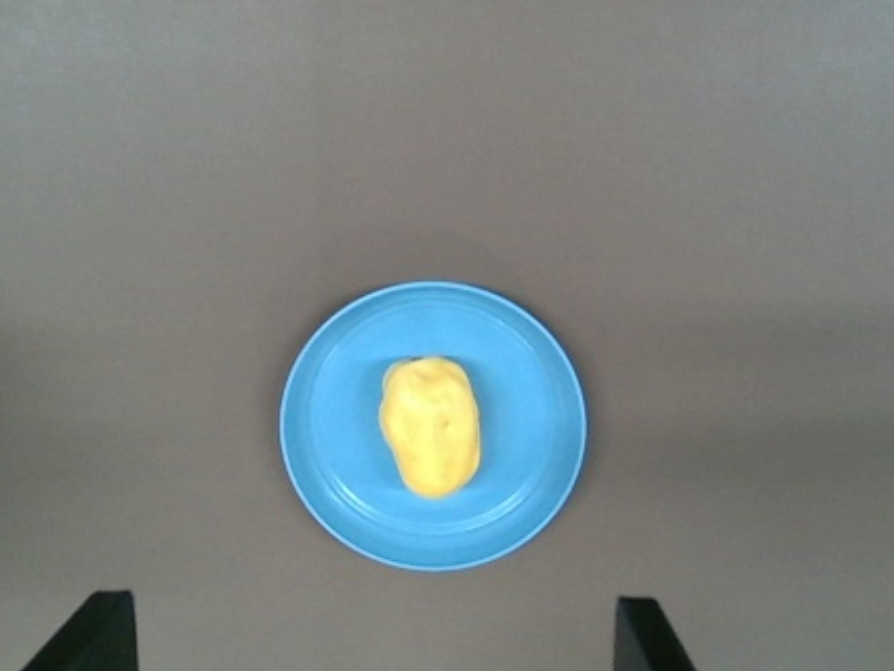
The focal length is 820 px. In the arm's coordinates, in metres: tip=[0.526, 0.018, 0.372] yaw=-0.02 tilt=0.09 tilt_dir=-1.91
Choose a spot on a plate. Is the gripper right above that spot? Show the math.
Plate: at (526, 388)
Spot straight below the gripper: (429, 298)
Error right in the image ≈ 0.063 m
Error up in the image ≈ -0.060 m
Image right, in the arm's axes = (cos(yaw), sin(yaw)) = (cos(-0.02), sin(-0.02)) = (1.000, -0.020)
Image up, in the arm's axes = (-sin(yaw), cos(yaw)) = (0.020, 1.000)
Move = error right × image right + error up × image up = 0.063 × (1.000, -0.020) + (-0.060) × (0.020, 1.000) = (0.062, -0.061) m
Target = tip + move = (0.526, 0.018) + (0.062, -0.061) = (0.588, -0.043) m
Length of the move = √(0.062² + (-0.061)²) = 0.087 m
Lined up (within 0.02 m)? 0.087 ≥ 0.02, so no
